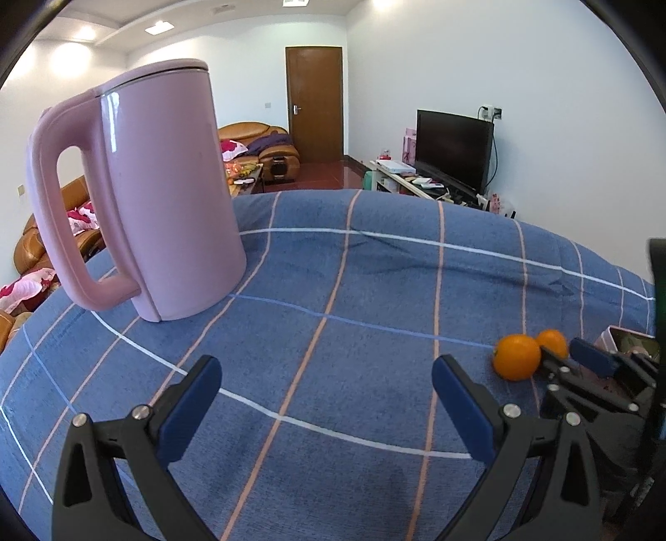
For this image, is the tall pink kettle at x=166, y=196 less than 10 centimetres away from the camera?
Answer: no
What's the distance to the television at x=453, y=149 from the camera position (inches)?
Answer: 51.0 inches
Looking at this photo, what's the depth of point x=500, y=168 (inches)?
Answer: 43.6 inches
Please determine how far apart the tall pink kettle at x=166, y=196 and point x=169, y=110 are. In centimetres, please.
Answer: 6.4 centimetres
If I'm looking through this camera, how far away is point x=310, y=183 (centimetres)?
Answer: 292.2 centimetres
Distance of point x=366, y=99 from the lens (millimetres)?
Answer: 2651 millimetres
